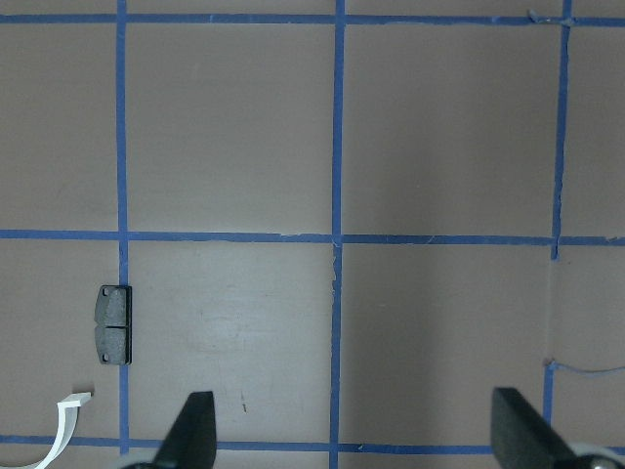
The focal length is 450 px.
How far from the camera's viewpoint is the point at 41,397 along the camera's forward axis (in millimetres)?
520

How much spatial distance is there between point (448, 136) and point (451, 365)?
10.08 inches

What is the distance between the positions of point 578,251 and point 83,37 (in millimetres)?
595

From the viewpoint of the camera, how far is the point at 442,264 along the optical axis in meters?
0.504

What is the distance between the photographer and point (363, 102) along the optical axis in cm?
49.6

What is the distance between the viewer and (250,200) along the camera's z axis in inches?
19.85

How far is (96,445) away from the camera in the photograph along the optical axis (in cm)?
52.2

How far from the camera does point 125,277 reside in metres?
0.511

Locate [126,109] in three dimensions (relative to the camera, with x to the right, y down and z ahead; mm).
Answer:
(-208, -140, 501)

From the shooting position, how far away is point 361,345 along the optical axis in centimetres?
51.1

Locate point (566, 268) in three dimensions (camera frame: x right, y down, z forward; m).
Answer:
(0.279, 0.035, 0.502)

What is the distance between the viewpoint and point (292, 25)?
49.3 cm

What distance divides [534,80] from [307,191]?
275 mm

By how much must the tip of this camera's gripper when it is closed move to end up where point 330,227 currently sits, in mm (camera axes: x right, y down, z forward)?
(5, -68, 344)

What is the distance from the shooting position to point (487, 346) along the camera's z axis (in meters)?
0.508

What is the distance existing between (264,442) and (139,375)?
16.2cm

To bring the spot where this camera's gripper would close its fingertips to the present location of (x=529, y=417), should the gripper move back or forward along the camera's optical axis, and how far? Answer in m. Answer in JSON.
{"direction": "back", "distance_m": 0.037}

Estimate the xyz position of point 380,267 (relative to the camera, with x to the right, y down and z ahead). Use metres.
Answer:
(0.073, 0.034, 0.506)

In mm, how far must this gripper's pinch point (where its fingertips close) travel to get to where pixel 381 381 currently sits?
373

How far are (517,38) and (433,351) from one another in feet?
1.163

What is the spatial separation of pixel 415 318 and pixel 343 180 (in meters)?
0.174

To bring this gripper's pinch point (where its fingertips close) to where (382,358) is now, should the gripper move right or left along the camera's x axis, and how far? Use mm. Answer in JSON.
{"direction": "right", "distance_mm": 63}
